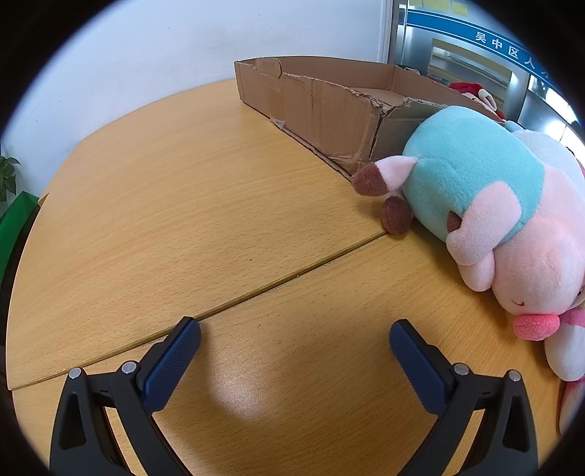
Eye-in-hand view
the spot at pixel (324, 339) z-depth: 0.115 metres
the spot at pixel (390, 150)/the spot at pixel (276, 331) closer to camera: the spot at pixel (276, 331)
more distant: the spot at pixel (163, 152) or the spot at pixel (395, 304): the spot at pixel (163, 152)
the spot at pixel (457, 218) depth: 0.106 metres
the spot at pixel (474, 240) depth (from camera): 0.094 metres
